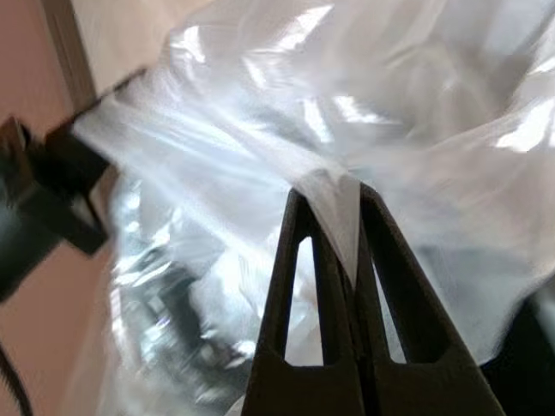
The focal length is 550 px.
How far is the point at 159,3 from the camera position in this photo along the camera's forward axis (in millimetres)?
593

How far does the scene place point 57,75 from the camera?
31.13 inches

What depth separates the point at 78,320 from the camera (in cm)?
82.9

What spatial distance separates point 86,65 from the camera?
2.578ft

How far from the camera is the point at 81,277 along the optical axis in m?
0.827

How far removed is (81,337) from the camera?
2.748ft

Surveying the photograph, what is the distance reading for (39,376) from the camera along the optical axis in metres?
0.797
